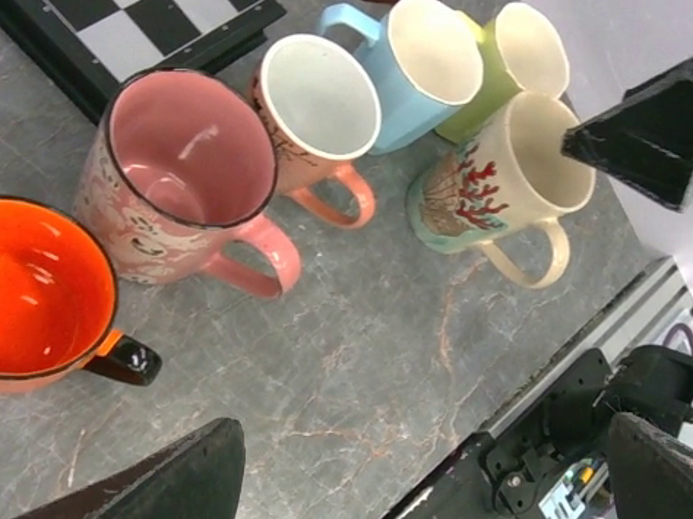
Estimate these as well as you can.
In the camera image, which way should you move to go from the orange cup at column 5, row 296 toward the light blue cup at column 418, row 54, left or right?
Right.
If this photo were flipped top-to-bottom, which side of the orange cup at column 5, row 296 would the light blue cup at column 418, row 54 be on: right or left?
Right.
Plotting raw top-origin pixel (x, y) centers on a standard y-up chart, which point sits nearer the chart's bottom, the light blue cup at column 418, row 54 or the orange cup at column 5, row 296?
The light blue cup.
